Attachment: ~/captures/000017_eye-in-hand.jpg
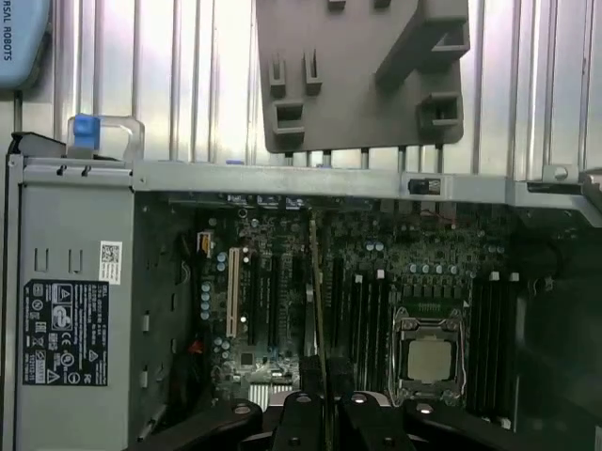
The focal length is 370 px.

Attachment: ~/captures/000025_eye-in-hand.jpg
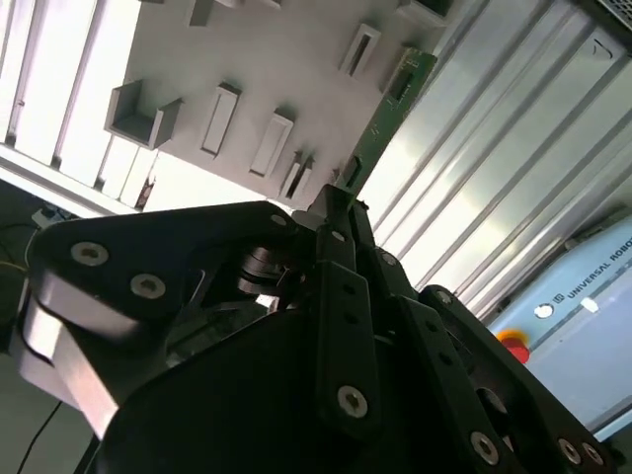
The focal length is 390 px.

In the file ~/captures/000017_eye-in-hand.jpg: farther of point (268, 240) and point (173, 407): point (268, 240)
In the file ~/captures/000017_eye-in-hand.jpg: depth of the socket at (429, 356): 14.6 in
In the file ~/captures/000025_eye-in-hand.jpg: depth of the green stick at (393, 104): 6.3 in
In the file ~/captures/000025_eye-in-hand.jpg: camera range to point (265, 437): 2.4 in
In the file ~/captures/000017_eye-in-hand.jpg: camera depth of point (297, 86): 14.9 in
